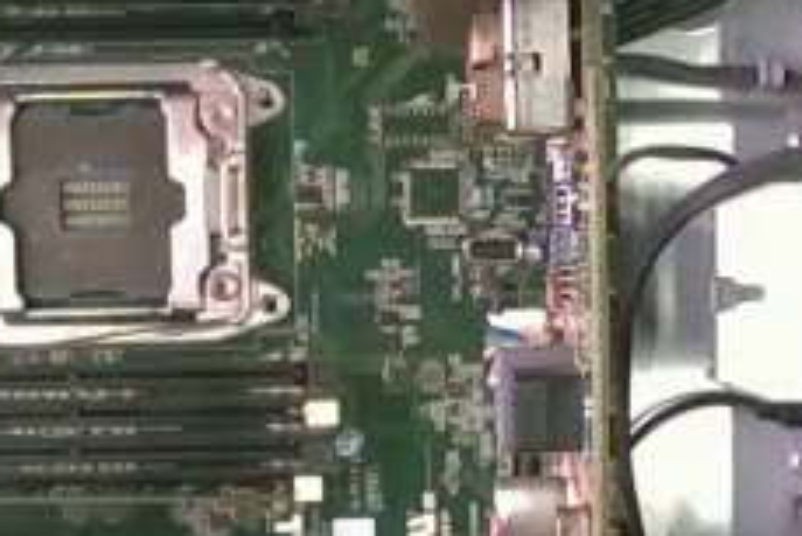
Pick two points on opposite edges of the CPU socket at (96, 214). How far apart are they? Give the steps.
Physical span ≈ 7.5 cm
Opposite edges: (92, 64), (100, 341)
Apparent span = sqrt((100 - 92)^2 + (341 - 64)^2) = 277 px
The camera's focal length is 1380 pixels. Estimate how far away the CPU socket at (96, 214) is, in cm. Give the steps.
Distance = focal length * physical span / apparent span = 1380 * 7.5 / 277 = 37.4 cm
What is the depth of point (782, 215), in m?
0.304
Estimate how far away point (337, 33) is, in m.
0.377
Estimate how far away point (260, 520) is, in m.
0.384
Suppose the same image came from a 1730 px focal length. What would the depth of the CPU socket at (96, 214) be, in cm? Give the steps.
Distance = focal length * physical span / apparent span = 1730 * 7.5 / 277 = 46.8 cm
